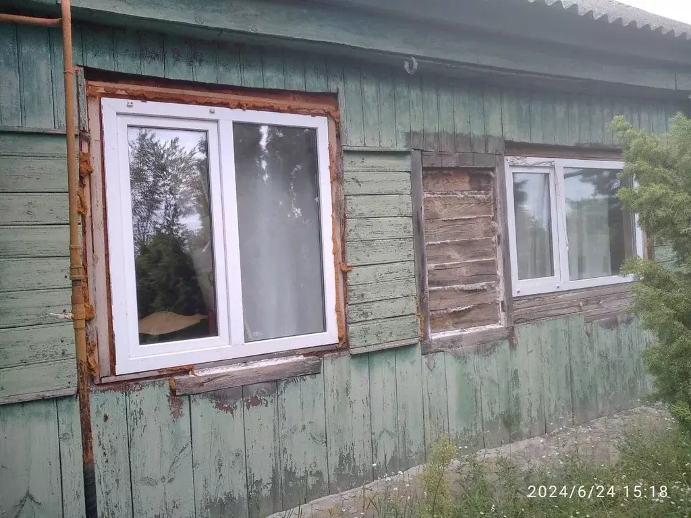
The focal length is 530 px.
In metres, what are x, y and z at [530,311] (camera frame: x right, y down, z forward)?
(1.49, 0.42, 4.28)

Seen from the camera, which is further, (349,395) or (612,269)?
(612,269)

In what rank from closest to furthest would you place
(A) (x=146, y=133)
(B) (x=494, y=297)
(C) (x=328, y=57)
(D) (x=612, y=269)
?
(A) (x=146, y=133)
(C) (x=328, y=57)
(B) (x=494, y=297)
(D) (x=612, y=269)

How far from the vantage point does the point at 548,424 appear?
4273 mm

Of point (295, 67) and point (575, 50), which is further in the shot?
point (575, 50)

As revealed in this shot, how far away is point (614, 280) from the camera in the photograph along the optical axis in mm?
4855

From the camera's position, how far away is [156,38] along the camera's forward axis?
9.16 ft

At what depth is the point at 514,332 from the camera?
162 inches

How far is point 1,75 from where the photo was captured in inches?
95.9

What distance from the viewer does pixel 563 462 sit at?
137 inches

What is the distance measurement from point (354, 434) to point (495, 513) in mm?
934

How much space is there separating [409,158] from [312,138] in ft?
2.36

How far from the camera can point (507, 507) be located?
287 centimetres

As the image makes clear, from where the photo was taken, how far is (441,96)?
379cm

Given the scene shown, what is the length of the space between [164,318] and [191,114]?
110 centimetres

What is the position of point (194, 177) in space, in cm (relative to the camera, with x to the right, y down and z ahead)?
(-83, -45, 293)

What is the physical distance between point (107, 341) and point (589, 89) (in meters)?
4.21

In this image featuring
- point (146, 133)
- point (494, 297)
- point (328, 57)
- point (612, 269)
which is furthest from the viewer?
point (612, 269)

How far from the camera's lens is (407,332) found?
3.54 meters

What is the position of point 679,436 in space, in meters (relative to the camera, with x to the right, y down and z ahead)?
(2.07, 1.10, 3.30)

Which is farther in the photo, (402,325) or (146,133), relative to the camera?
(402,325)

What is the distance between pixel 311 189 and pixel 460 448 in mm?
2109

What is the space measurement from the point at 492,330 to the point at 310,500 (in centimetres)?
179
